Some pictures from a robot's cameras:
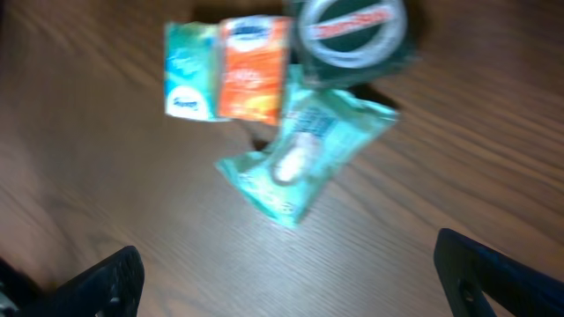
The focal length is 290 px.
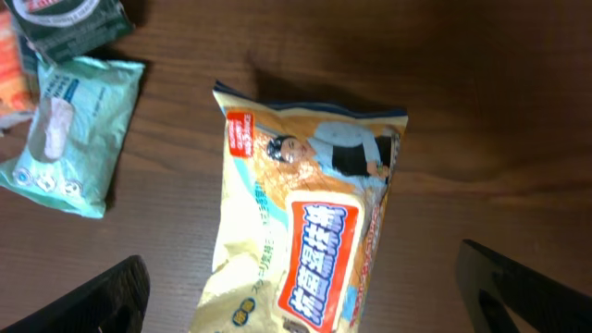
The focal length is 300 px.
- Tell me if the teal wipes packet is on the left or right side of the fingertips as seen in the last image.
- left
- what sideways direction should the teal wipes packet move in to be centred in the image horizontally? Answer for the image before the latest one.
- right
